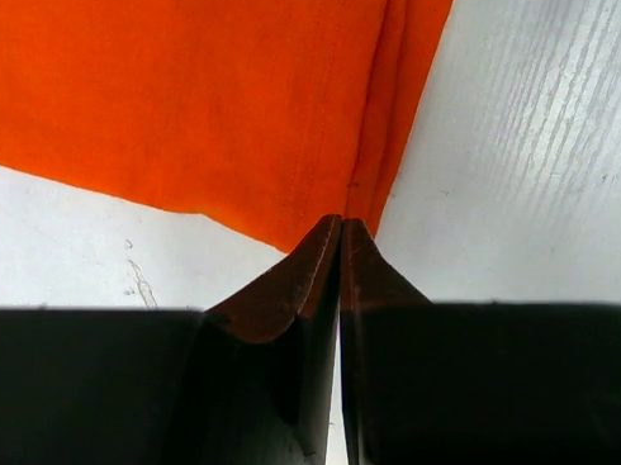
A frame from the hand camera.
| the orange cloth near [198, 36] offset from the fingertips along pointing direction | 57 millimeters |
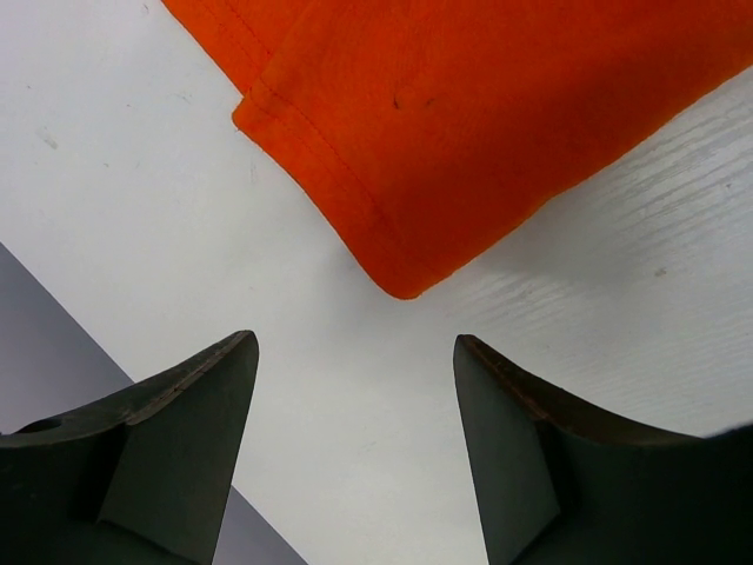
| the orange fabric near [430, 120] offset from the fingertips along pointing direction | 48 millimeters |
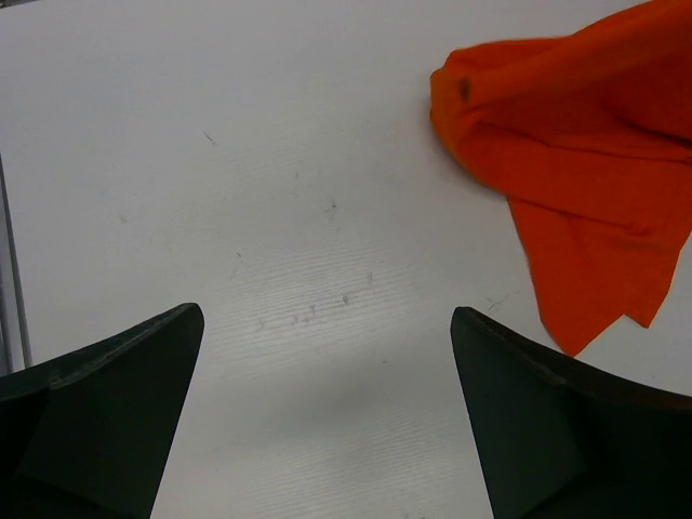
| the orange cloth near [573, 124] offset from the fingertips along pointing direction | 256 millimeters |
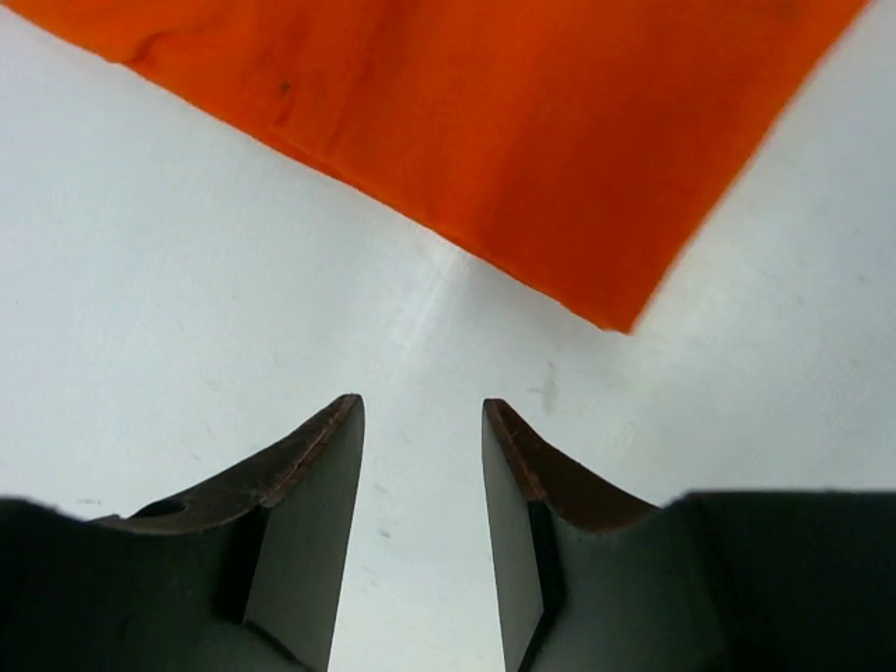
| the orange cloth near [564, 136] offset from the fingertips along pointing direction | 129 millimeters |
